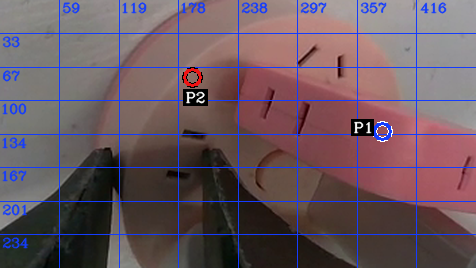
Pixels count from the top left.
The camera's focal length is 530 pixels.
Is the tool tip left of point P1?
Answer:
yes
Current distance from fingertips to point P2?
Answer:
0.024 meters
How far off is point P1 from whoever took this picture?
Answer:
0.100 meters
